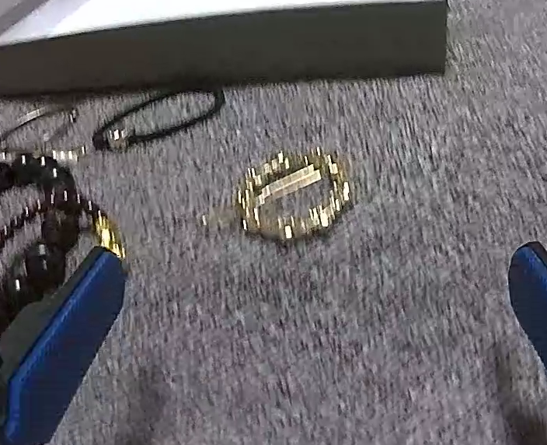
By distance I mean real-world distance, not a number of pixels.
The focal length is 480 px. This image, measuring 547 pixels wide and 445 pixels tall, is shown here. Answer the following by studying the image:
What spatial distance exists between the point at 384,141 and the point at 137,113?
11.8 centimetres

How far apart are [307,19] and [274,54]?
24 mm

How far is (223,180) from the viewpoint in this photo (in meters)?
0.177

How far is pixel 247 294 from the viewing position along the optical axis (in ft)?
0.489

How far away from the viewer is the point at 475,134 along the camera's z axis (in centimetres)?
16.9

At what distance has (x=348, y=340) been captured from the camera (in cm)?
13.9

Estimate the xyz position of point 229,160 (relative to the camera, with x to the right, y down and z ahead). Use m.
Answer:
(-0.017, -0.024, 0.184)

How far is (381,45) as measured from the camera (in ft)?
0.653

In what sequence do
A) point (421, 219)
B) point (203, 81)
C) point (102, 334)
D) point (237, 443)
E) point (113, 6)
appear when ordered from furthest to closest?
point (113, 6) > point (203, 81) > point (421, 219) > point (237, 443) > point (102, 334)

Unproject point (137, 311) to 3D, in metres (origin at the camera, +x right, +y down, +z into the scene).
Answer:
(-0.044, 0.030, 0.151)

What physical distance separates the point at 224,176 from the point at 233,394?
0.080 m

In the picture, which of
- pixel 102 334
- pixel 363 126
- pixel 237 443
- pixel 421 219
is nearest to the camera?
pixel 102 334

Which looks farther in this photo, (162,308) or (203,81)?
(203,81)

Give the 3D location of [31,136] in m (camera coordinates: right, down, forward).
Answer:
(-0.129, -0.039, 0.228)

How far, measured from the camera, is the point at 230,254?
0.155m

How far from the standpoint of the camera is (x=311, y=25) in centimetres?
19.7

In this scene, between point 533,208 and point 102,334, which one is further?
point 533,208

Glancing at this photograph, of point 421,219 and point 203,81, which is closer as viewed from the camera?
point 421,219

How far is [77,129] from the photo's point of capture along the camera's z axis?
22.1cm

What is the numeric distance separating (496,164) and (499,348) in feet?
0.221

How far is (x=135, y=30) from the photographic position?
0.212 meters

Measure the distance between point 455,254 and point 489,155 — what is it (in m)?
0.044

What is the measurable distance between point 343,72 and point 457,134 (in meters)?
0.068
